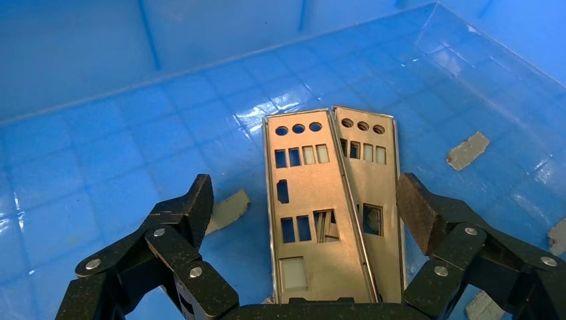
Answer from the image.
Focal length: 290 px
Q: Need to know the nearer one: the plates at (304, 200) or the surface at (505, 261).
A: the surface at (505, 261)
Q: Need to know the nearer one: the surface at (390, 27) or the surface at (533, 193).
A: the surface at (533, 193)
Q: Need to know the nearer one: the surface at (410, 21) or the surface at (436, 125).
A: the surface at (436, 125)
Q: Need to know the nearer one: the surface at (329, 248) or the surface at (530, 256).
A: the surface at (530, 256)
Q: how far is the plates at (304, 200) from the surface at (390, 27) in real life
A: 230 mm
